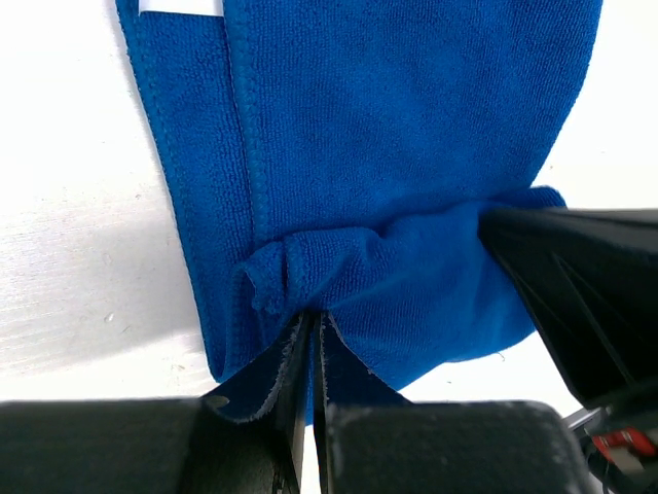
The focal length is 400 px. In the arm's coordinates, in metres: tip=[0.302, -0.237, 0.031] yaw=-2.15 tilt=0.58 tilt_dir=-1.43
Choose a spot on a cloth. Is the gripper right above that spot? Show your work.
Cloth: pixel (391, 134)
Where the gripper would land: (299, 298)
Offset right in the image ≈ 0.036 m
Offset up in the image ≈ 0.062 m
Image right, in the arm's axes = (cos(yaw), sin(yaw)) = (cos(-2.15), sin(-2.15)) = (-0.547, -0.837)
Image up, in the arm's axes = (-sin(yaw), cos(yaw)) = (0.837, -0.547)
Move = offset right × image right + offset up × image up = 0.036 × (-0.547, -0.837) + 0.062 × (0.837, -0.547) = (0.032, -0.064) m
Goal = tip + move = (0.302, -0.237) + (0.032, -0.064) = (0.334, -0.301) m
Length of the move = √(0.032² + (-0.064)²) = 0.072 m
Lined up (within 0.02 m)? 0.072 ≥ 0.02, so no
